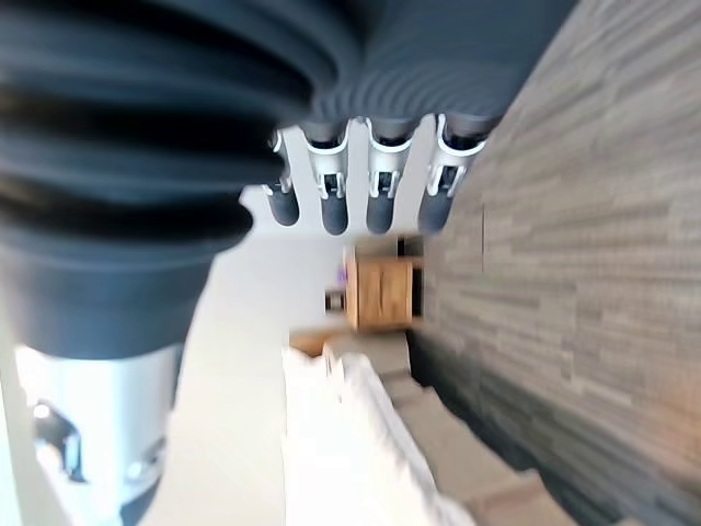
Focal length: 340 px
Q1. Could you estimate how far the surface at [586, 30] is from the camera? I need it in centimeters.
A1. 82.0

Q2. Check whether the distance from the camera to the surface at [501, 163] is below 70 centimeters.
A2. No.

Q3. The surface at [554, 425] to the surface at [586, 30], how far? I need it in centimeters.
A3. 101.7

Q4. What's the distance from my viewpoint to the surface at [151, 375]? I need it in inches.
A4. 3.6

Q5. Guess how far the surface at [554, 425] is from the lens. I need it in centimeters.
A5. 97.1

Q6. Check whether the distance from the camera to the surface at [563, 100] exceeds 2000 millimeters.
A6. No.

